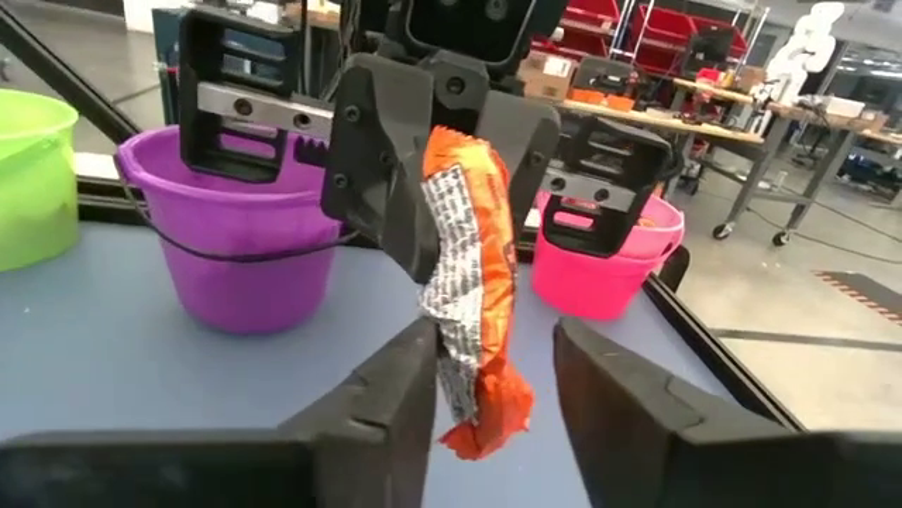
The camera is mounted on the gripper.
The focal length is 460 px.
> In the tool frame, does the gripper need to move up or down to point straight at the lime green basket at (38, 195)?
Down
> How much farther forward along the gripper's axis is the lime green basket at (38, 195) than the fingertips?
263 mm
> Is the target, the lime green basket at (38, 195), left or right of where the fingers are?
Left
